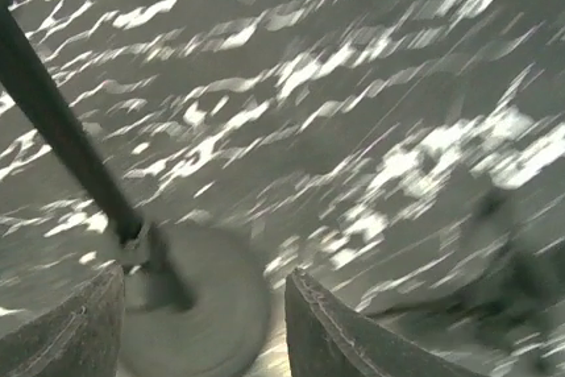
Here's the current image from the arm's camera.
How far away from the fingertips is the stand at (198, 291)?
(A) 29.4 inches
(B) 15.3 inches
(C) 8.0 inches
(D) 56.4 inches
C
